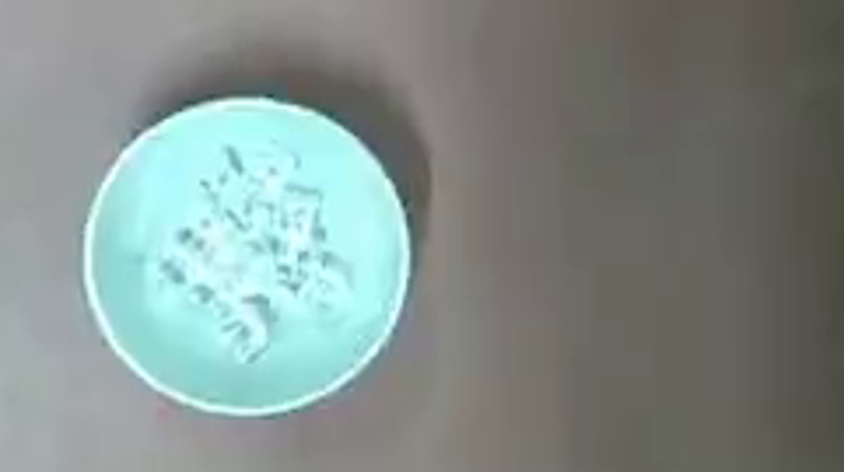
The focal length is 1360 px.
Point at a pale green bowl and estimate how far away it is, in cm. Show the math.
Location: (166, 333)
Opposite edges: (85, 256), (411, 256)
Span in the image = 411 − 85 = 326 px
Actual span ≈ 13.7 cm
Distance from the camera = focal length × actual span / span in the image = 1360 × 13.7 / 326 = 57.2 cm
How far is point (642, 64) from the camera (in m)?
0.608
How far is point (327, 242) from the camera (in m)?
0.598
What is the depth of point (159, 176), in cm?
59.1
